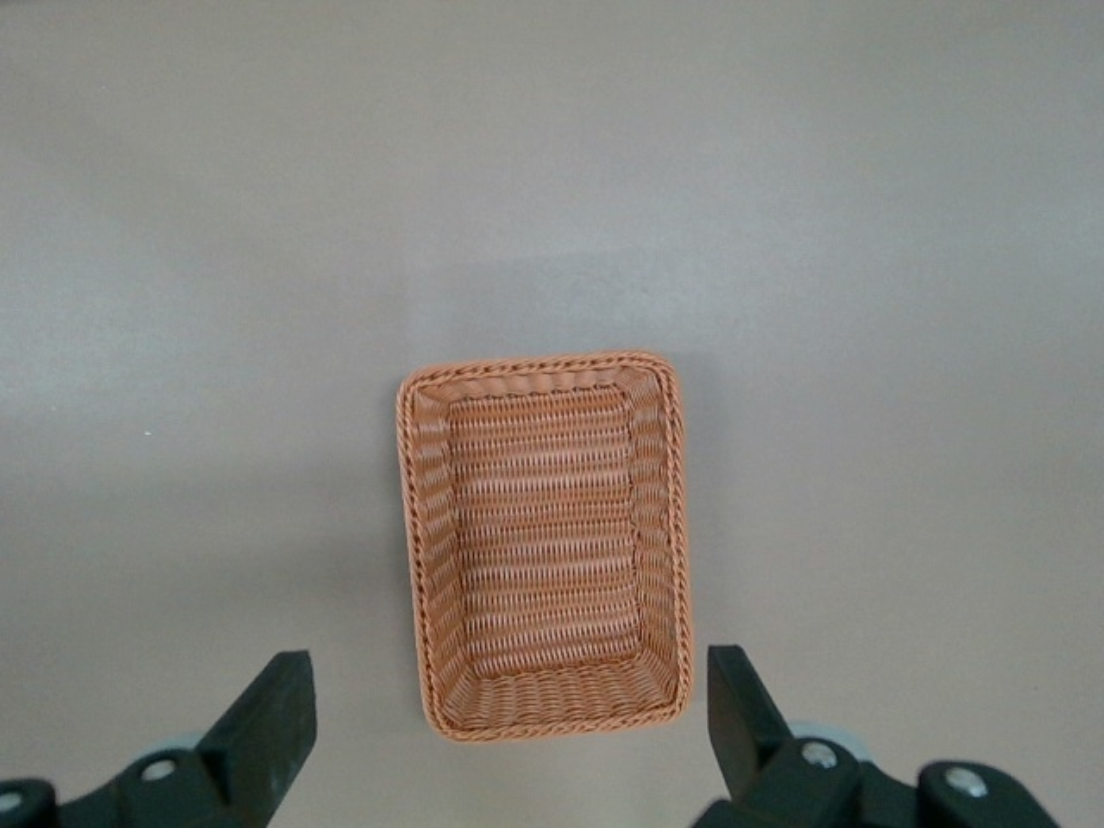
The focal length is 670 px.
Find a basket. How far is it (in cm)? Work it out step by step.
Location: (542, 464)
Edge pixels: (534, 359), (565, 734)
Size in the image = √((565 − 534)² + (734 − 359)²) = 376 px
True size ≈ 33.6 cm
Depth = focal length × true size ÷ size in the image = 670 × 33.6 ÷ 376 = 59.9 cm
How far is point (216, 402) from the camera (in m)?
0.622
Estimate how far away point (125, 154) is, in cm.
59.8
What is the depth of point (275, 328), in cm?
61.7
